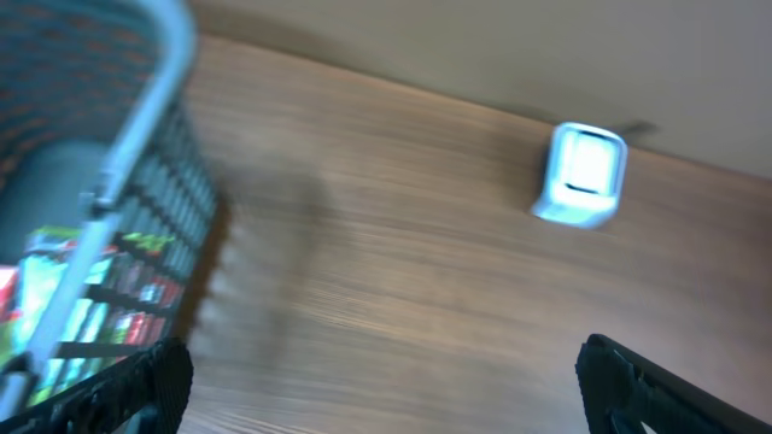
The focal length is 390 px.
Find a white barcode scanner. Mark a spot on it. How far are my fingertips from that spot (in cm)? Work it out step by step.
Where the fingertips would meet: at (382, 356), depth ≈ 9.5 cm
White barcode scanner: at (577, 203), depth ≈ 52.8 cm
Ahead = object depth - fingertip depth = 52.8 - 9.5 = 43.3 cm
Right of the fingertips ≈ 25.9 cm
Down from the fingertips ≈ -5.4 cm
Total distance = √(ahead² + right² + down²) = √(43.3² + 25.9² + (-5.4)²) = 50.7 cm
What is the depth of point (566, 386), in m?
0.498
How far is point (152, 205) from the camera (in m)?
0.326
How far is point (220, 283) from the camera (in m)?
0.486
